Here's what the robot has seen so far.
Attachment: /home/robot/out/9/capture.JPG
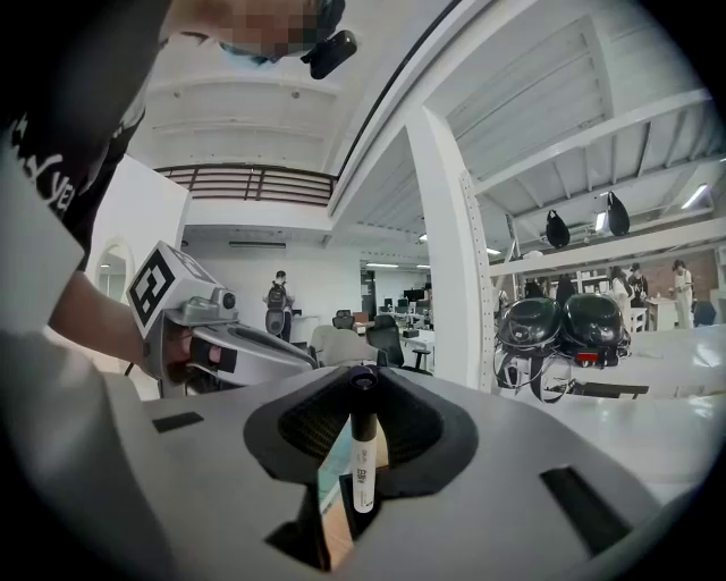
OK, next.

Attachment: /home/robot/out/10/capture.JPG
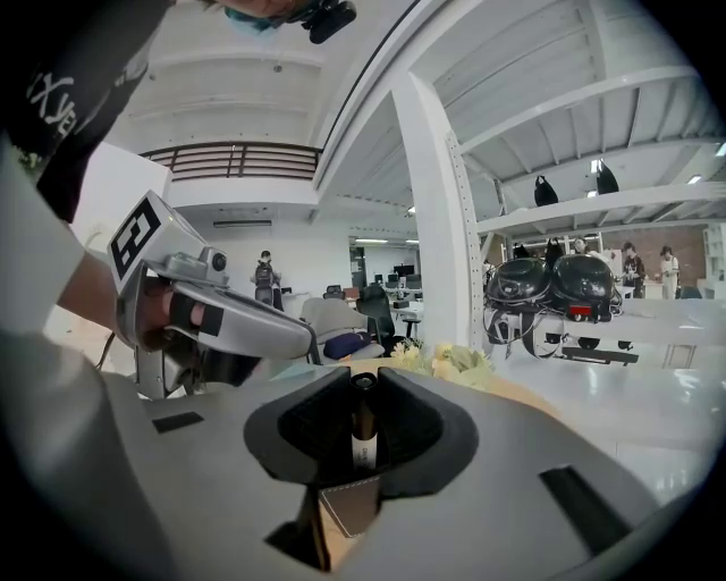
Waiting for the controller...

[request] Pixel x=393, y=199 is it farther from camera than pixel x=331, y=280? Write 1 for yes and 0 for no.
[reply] 0
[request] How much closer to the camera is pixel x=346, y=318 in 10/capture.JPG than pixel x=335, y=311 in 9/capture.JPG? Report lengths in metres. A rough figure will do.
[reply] 2.8 m
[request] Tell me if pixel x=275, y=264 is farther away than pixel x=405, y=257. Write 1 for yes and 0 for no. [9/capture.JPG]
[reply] 0
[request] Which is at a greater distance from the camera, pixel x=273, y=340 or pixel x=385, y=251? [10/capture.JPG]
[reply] pixel x=385, y=251
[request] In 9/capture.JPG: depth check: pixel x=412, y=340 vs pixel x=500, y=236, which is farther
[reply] pixel x=500, y=236
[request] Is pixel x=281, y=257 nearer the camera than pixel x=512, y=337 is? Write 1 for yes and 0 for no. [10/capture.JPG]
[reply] 0
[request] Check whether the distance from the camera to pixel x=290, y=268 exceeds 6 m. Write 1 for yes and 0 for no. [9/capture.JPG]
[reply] 0
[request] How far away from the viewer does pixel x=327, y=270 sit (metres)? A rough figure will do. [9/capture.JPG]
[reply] 4.2 m
